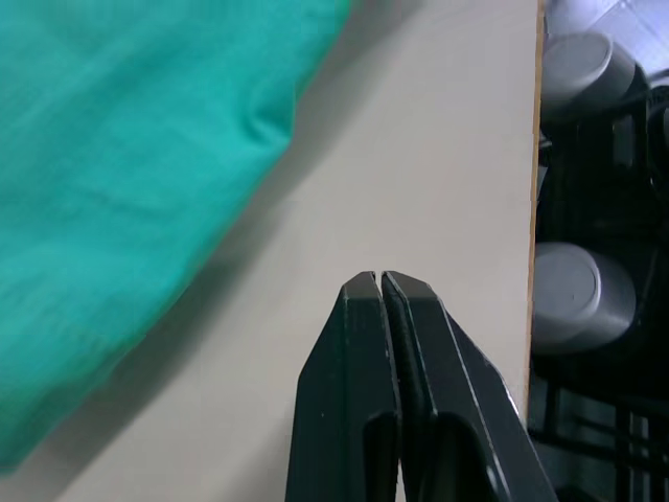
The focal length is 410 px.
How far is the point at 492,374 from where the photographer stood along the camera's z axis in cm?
6.6

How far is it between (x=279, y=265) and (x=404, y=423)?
0.270 ft

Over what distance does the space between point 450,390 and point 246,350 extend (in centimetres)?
8.5

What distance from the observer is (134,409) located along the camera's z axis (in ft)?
0.389

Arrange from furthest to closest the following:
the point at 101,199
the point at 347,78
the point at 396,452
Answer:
the point at 347,78 > the point at 101,199 > the point at 396,452

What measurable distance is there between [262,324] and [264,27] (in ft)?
0.303

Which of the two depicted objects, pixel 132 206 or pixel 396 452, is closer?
pixel 396 452

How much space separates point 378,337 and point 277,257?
76 mm

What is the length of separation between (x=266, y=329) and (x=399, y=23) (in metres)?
0.142

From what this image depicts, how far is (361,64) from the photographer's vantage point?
16.7 cm

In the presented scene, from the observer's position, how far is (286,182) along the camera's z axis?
5.62 inches

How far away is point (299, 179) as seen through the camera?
145 millimetres

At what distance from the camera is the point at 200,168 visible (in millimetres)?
119

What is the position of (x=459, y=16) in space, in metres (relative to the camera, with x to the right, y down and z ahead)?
(0.057, -0.108, 0.188)

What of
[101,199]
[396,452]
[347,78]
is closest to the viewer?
[396,452]

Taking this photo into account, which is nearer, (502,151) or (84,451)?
(84,451)

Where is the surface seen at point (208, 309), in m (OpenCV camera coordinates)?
(-0.039, 0.018, 0.128)

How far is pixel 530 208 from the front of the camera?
164 millimetres

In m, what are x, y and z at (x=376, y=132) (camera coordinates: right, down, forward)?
(0.016, -0.046, 0.162)

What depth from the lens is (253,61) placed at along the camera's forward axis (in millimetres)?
124

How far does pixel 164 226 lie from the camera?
0.387 feet

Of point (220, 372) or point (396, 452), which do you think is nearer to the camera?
point (396, 452)
